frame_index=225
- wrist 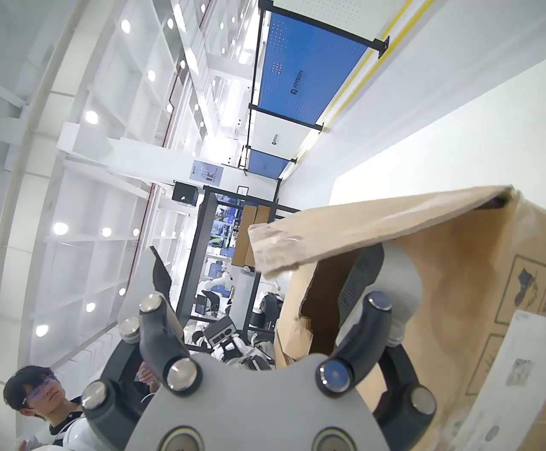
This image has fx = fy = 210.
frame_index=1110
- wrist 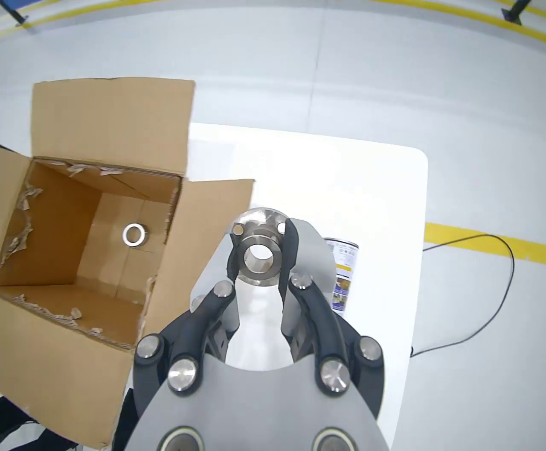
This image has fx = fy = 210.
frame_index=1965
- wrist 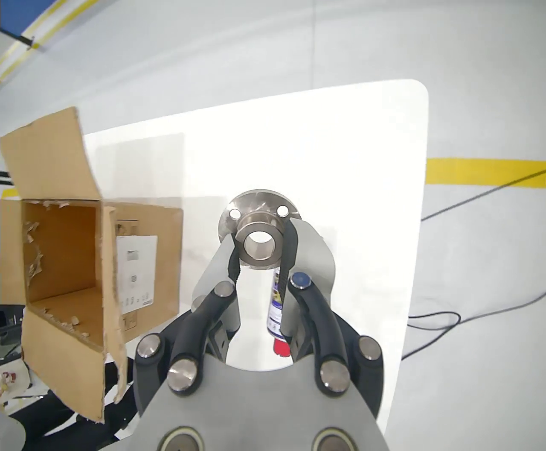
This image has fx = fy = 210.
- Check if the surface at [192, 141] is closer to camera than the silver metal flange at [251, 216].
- Nope
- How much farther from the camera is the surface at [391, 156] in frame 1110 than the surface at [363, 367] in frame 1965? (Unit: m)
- 0.36m
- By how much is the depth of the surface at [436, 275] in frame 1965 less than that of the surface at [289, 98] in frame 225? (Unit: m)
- 1.49m
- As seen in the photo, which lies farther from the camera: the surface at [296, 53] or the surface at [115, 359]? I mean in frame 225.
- The surface at [296, 53]
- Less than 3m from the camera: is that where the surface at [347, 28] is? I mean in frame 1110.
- Yep
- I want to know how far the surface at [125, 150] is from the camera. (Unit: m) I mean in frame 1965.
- Around 0.49m
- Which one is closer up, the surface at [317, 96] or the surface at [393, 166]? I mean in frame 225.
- The surface at [393, 166]
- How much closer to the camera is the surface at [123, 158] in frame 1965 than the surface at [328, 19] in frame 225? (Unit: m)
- 1.00m
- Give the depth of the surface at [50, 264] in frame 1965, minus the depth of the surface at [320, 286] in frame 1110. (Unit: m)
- 0.34m
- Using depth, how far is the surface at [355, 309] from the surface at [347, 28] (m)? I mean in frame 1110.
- Around 1.73m
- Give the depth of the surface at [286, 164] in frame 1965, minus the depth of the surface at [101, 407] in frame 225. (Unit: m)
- 0.29m
